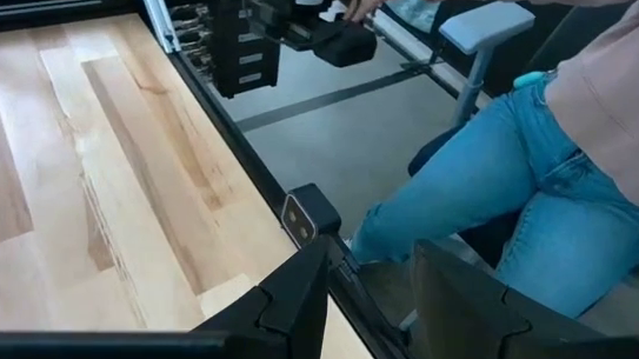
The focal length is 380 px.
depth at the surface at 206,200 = 375 millimeters
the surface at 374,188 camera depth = 1622 millimeters
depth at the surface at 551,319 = 59 millimeters
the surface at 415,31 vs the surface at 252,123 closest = the surface at 252,123
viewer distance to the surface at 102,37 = 517 millimeters
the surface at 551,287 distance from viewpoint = 652 millimeters
